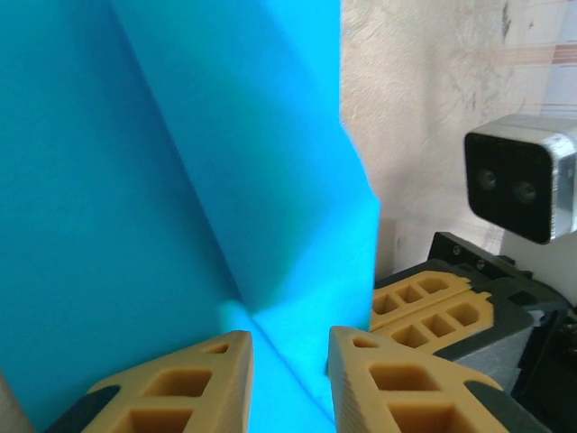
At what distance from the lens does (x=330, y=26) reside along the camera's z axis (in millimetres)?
90

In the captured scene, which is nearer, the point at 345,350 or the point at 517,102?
the point at 345,350

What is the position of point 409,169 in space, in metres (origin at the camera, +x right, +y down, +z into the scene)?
(0.062, -0.022, 0.173)

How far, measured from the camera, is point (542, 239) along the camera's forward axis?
127 mm

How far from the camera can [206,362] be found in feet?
0.239

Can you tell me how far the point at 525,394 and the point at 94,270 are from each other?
16.6 cm

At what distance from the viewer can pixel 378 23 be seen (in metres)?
0.122

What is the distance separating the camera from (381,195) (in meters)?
0.155

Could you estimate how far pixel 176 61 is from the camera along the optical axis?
65mm

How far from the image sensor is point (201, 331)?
0.083m

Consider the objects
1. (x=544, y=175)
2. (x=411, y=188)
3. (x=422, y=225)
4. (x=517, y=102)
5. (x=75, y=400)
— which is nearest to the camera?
(x=75, y=400)

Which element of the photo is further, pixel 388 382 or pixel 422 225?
pixel 422 225

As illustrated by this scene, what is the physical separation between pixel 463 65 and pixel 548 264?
122mm

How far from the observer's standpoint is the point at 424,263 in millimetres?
164

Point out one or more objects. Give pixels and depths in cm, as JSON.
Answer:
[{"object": "paper", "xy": [180, 180], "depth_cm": 7.4}]

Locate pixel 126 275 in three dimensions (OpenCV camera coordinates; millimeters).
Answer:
(-31, 12, 69)

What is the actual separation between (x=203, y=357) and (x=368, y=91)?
103mm

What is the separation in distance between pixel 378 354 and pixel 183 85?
0.221 feet
